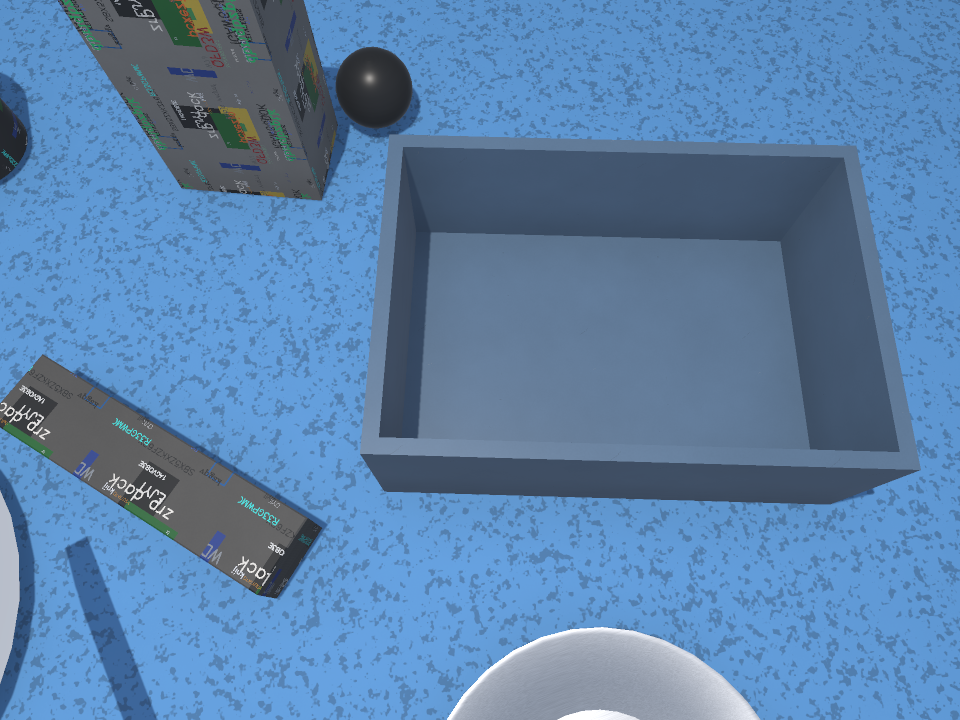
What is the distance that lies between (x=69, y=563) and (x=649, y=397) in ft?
1.112

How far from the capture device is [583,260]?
0.455 meters

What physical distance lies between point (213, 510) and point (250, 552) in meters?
0.030

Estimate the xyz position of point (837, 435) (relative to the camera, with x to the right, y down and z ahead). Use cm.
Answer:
(19.0, 4.0, 37.9)

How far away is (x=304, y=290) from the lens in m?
0.450

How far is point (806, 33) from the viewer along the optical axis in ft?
1.733

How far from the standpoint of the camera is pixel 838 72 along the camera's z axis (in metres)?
0.515

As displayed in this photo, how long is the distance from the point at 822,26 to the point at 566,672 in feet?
1.607

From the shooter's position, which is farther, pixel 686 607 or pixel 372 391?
pixel 686 607

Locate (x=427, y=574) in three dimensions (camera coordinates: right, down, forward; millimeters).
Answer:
(-29, 117, 388)

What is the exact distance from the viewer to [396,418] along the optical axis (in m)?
0.386

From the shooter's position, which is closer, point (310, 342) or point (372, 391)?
point (372, 391)

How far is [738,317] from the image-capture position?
440mm

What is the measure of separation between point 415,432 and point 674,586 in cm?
16.7

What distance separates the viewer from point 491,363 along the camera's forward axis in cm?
42.9

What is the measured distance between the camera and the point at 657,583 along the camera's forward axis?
1.266 ft
